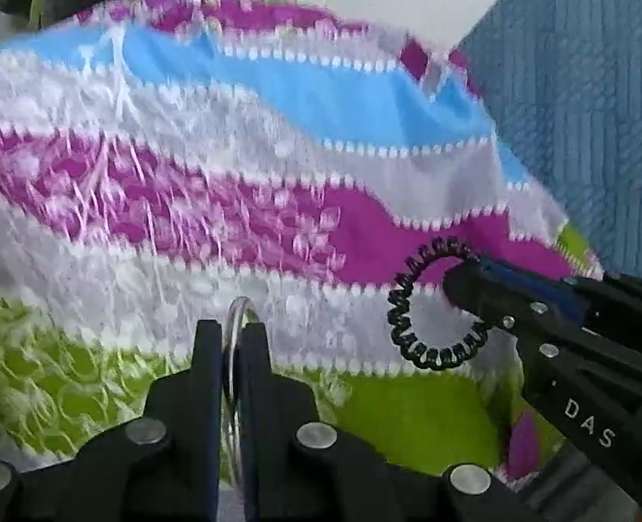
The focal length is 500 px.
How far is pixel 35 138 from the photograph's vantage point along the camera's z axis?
0.754ft

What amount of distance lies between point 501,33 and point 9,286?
43.7cm

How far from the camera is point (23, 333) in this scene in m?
0.172

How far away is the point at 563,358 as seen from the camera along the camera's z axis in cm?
14.3

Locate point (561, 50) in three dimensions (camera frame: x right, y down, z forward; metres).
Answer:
(0.216, -0.171, 0.367)

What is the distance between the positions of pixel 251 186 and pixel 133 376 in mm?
134

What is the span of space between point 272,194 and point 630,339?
0.690ft

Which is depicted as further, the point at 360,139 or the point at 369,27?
the point at 369,27

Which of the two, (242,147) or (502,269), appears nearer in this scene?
(502,269)

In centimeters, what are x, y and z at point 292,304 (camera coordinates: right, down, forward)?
(-1.5, 2.3, 26.6)

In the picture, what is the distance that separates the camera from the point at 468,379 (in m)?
0.291

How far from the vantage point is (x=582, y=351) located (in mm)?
149

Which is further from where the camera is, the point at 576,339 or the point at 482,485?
the point at 576,339

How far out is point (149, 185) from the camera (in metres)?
0.248

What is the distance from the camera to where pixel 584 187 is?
378 mm

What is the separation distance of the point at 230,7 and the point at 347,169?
0.171 meters

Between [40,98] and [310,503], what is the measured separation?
0.844 ft

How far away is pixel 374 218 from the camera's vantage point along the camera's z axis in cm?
29.8

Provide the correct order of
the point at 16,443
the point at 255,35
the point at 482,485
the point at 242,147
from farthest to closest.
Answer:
the point at 255,35
the point at 242,147
the point at 16,443
the point at 482,485

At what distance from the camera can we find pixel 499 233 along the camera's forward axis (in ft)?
1.028

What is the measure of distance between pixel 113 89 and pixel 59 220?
3.52 inches

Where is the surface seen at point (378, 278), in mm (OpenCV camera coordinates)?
(33, 11, 289)

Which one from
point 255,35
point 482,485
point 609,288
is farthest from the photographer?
point 255,35
